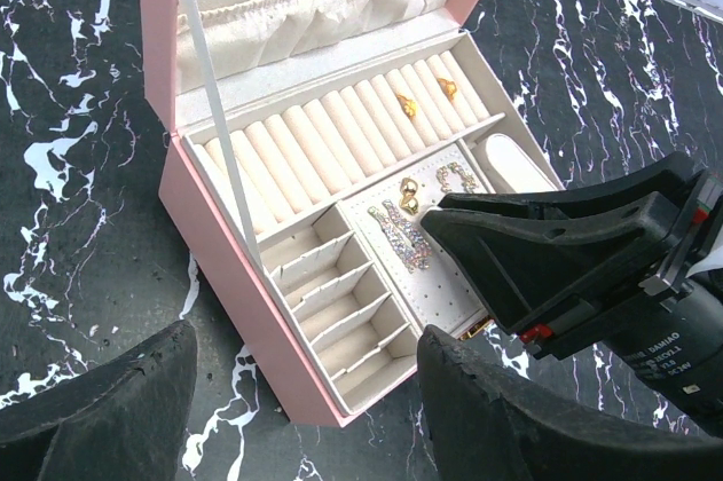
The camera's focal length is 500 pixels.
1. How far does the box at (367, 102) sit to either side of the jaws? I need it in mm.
37 to the right
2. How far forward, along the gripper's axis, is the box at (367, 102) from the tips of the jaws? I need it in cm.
20.5
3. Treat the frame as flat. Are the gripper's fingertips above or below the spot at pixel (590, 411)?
above
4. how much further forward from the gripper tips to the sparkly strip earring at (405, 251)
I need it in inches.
4.4
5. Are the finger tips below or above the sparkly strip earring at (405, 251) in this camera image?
below
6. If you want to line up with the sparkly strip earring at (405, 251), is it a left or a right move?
right
